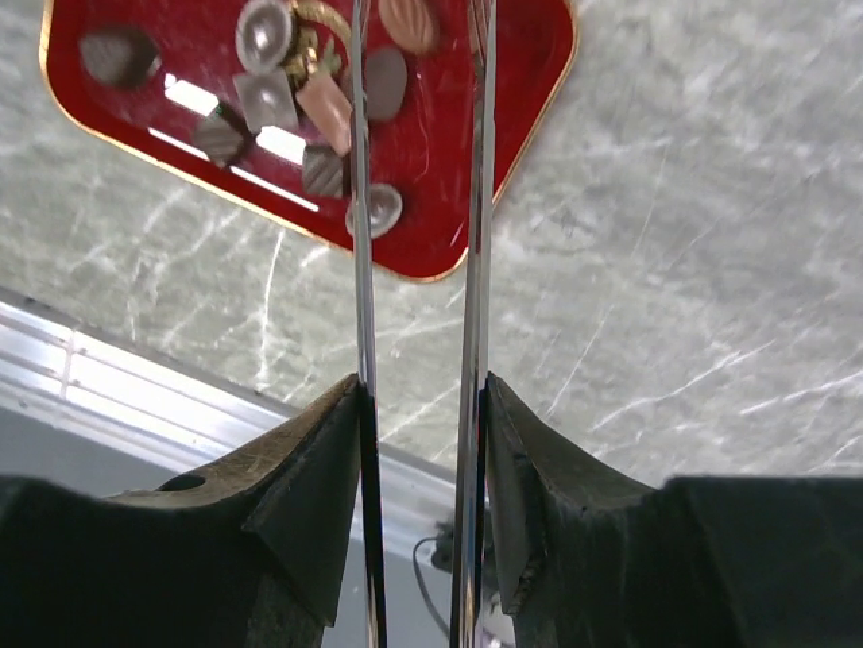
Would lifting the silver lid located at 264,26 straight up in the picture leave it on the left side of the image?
Yes
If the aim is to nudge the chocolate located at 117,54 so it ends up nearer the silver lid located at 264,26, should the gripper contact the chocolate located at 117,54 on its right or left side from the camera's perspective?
Left
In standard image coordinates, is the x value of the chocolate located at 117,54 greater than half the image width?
No
